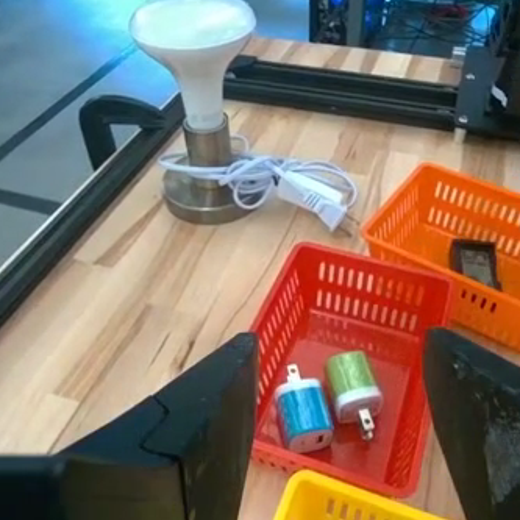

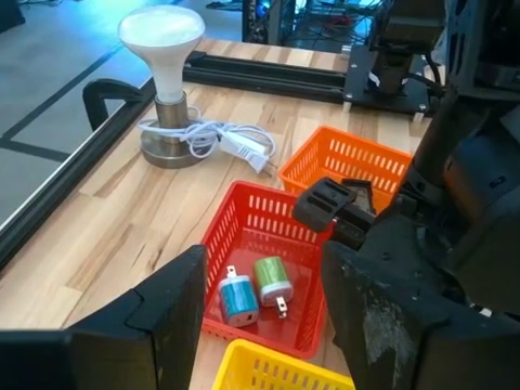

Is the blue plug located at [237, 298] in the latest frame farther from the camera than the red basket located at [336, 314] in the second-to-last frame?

No.

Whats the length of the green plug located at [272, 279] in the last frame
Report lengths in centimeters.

5.4 centimetres.

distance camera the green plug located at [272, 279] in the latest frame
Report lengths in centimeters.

30.9 centimetres.

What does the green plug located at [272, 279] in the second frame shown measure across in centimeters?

2.9 centimetres.

